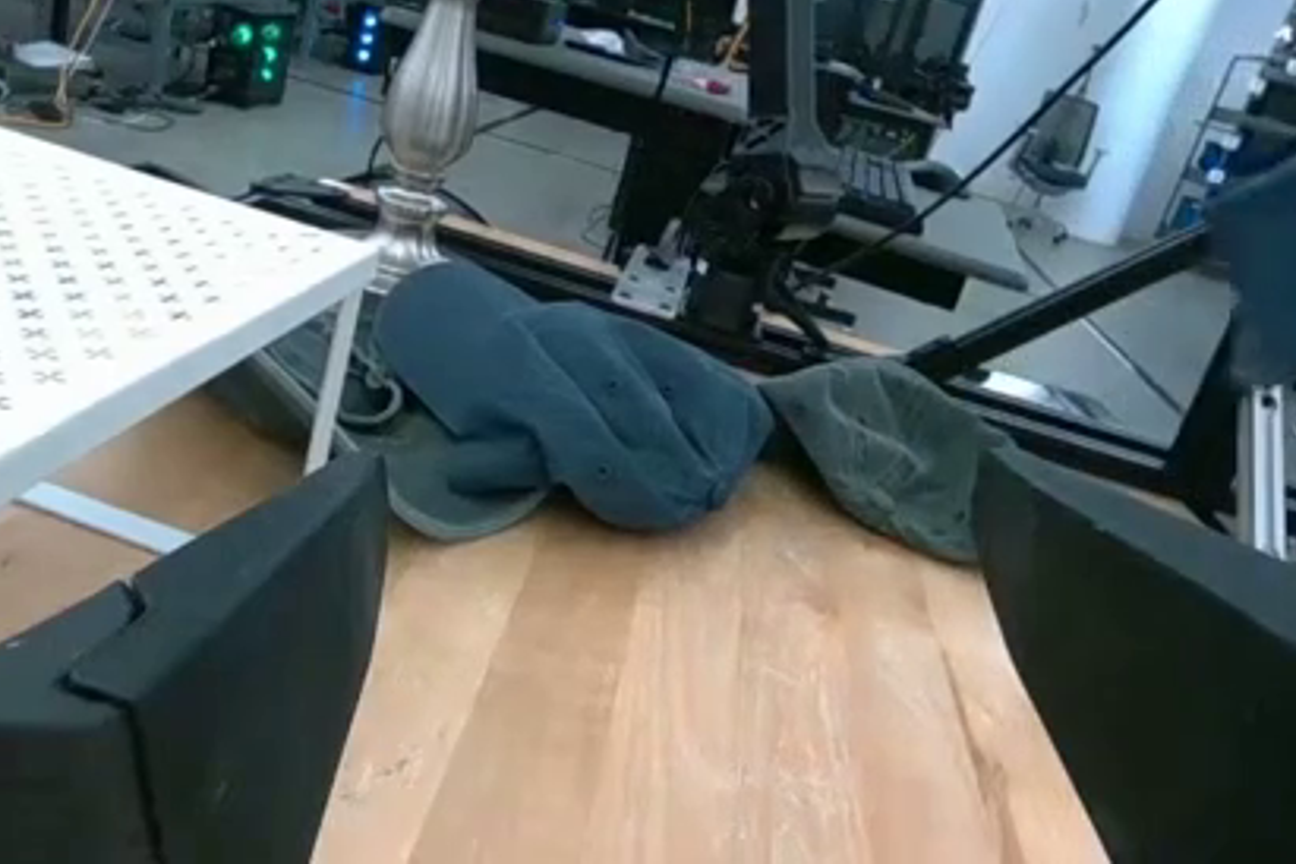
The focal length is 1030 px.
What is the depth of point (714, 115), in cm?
115.1
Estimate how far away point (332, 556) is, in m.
0.088
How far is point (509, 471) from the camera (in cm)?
46.4
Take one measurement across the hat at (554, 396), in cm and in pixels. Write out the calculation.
Actual size ~ 17.2 cm
Endpoints: (423, 401), (750, 390)
Size in pixels = sqrt((750 - 423)**2 + (401 - 390)**2) = 327 px
